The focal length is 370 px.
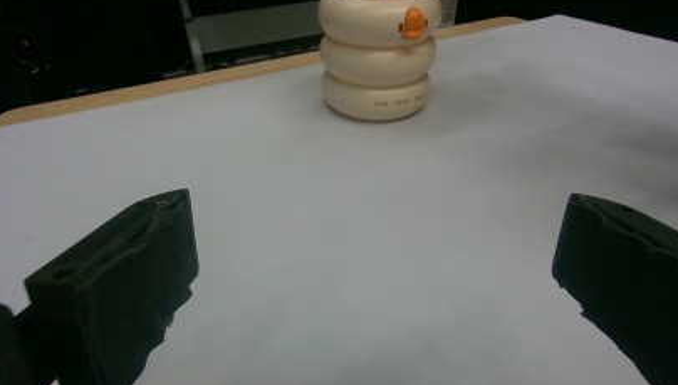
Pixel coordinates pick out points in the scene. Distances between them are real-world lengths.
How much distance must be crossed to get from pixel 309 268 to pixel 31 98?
56.18 inches

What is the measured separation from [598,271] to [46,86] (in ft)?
6.141

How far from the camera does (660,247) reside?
6.4cm

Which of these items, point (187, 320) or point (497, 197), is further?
point (497, 197)

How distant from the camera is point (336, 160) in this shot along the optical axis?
28.2 centimetres

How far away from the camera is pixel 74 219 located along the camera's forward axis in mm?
234

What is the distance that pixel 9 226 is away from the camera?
0.756 feet

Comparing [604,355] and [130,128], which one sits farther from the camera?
[130,128]

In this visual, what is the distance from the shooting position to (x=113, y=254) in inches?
2.47

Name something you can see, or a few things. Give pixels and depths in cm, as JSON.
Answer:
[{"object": "holder", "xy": [380, 61], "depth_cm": 28.8}]

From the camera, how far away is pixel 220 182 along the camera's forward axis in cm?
26.3

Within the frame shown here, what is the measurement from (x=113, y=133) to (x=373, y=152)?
0.751 ft

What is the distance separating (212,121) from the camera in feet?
1.096

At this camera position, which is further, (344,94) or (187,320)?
(344,94)

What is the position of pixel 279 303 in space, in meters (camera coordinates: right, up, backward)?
(-0.030, -0.056, -0.185)

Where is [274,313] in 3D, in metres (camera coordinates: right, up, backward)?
(-0.032, -0.060, -0.181)

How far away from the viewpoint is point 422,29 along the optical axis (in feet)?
0.902
